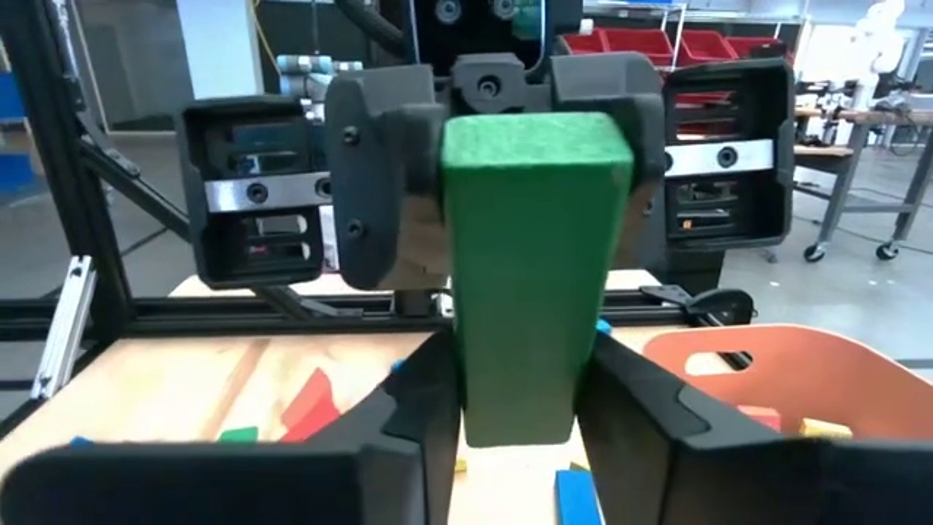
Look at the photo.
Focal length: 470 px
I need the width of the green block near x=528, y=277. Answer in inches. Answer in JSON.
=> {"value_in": 1.0}
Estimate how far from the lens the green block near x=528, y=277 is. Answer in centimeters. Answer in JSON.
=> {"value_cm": 7.5}
